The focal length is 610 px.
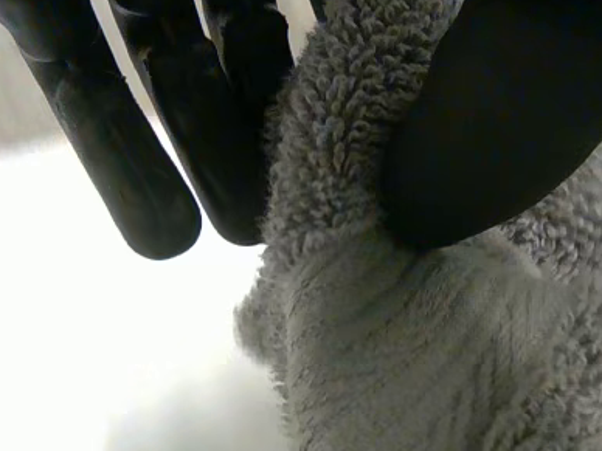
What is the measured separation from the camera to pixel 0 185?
52.3cm

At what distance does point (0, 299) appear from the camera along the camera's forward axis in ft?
1.13

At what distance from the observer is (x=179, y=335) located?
0.28 meters

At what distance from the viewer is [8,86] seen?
1.911ft

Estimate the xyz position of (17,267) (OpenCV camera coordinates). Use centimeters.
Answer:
(-17.2, 2.6, 37.7)

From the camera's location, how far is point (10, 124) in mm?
597

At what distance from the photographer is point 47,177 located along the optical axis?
0.52m

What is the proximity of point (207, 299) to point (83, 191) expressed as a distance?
22.0cm

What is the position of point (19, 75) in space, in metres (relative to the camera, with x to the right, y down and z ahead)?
(-0.262, -0.140, 0.581)

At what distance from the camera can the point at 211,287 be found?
1.025 ft

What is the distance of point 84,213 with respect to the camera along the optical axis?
0.44m

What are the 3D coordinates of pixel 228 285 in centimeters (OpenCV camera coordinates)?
(-3.6, 3.1, 31.0)

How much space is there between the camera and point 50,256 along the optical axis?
38.1 cm
